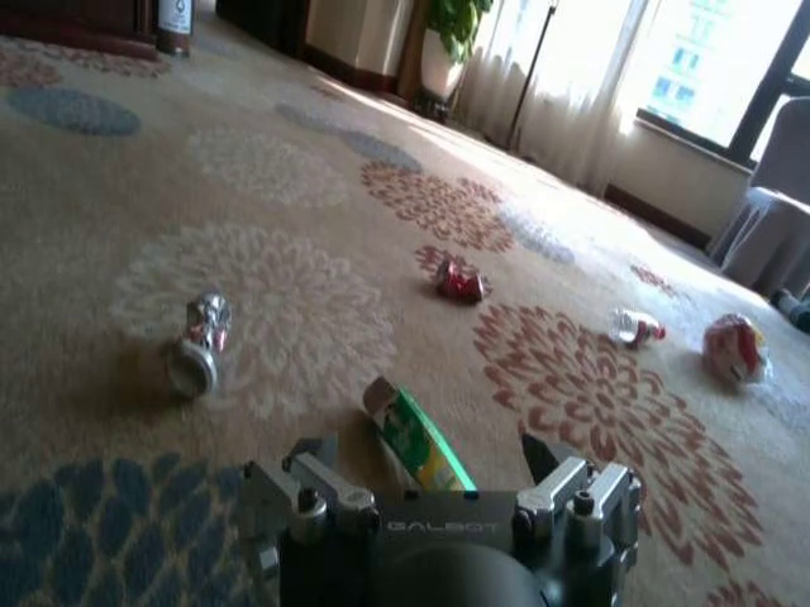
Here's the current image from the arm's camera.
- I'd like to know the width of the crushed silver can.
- 5.3 cm
